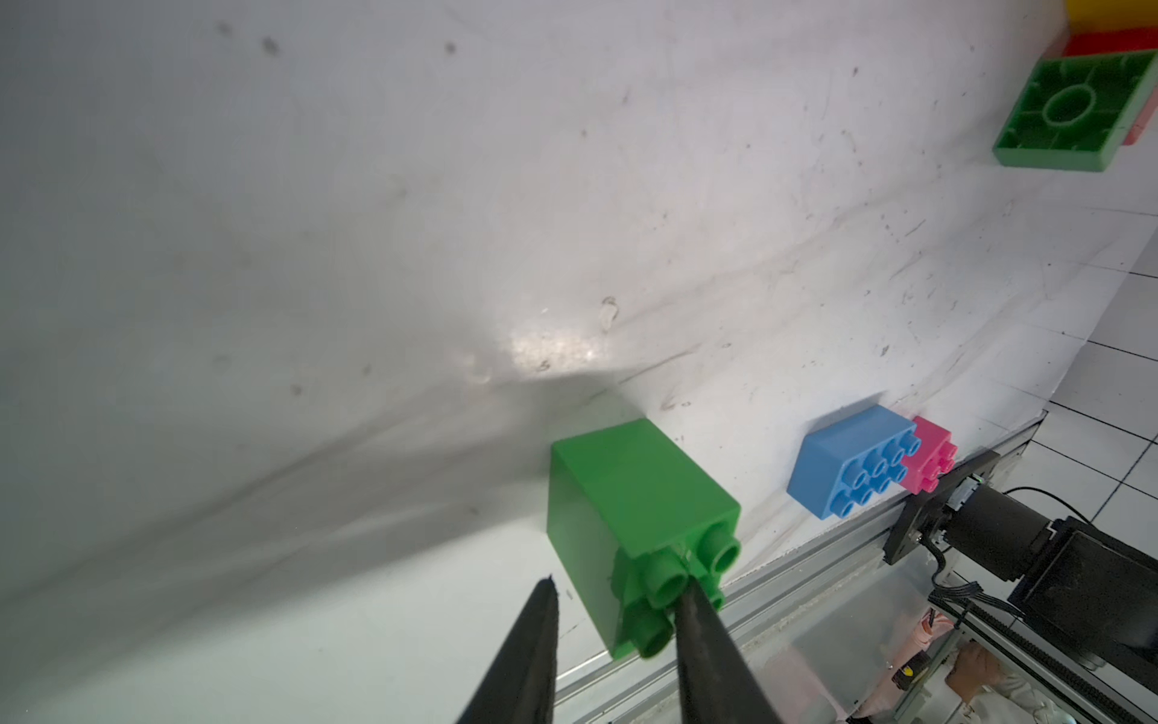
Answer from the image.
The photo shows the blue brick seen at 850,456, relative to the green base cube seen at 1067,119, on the left.
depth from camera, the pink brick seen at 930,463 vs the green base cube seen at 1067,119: farther
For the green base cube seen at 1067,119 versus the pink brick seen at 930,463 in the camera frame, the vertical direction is up.
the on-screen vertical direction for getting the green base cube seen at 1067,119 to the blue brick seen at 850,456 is down
